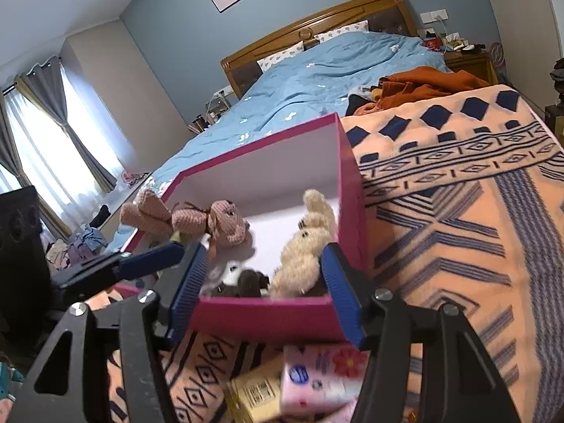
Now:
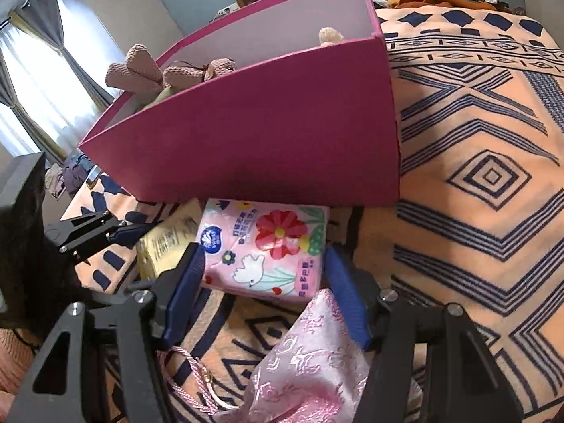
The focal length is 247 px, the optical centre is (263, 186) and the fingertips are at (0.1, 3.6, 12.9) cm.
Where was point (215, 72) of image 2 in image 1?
[217, 219]
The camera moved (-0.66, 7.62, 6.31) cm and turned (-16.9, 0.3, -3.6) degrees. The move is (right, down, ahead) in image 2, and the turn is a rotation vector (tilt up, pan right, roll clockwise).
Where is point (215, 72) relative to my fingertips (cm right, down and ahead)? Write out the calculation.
In image 1: (217, 219)
Lens distortion: too large to triangulate
Depth ≈ 26.2 cm
Right of the camera ≈ -5.6 cm
Down from the camera ≈ -13.2 cm
Offset = (right, down, depth) − fingertips = (-5.6, -13.2, 26.2) − (0.1, 3.6, 12.9) = (-5.7, -16.8, 13.3) cm
Between the fingers? no
